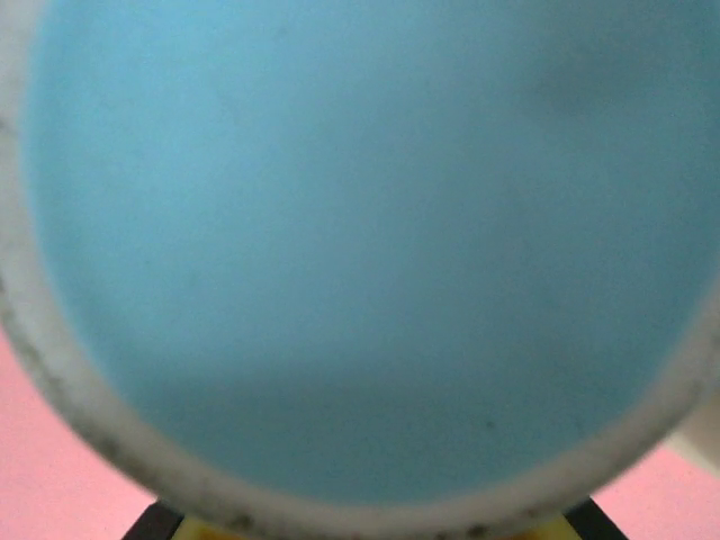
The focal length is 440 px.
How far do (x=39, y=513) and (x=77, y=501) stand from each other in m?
0.01

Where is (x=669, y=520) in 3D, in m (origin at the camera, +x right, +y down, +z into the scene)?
(0.096, 0.078, 0.136)

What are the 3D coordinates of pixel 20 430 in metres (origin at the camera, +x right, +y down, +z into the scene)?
(-0.107, 0.050, 0.136)

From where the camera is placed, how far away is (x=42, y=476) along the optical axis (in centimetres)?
13.7

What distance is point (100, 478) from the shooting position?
0.14 metres

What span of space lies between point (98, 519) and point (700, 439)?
0.19m

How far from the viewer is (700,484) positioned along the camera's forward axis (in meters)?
0.14

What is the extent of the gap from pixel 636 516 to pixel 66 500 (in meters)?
0.18

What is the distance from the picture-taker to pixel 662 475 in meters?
0.14

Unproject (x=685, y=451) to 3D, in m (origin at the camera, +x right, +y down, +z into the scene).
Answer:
(0.100, 0.057, 0.135)

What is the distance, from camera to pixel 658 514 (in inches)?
5.35

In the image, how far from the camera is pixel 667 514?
0.446 feet

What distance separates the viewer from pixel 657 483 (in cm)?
13.6

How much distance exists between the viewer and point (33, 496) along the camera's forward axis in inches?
5.39

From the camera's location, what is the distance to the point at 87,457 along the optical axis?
13.6 centimetres
